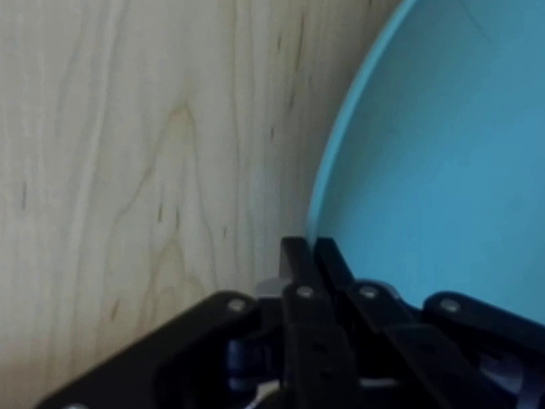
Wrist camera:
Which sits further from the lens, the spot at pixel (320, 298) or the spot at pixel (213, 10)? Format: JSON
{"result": "spot at pixel (213, 10)"}

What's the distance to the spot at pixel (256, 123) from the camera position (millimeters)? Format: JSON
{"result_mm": 188}

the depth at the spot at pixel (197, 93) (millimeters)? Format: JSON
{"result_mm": 172}

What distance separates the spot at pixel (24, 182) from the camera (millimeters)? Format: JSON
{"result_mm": 151}

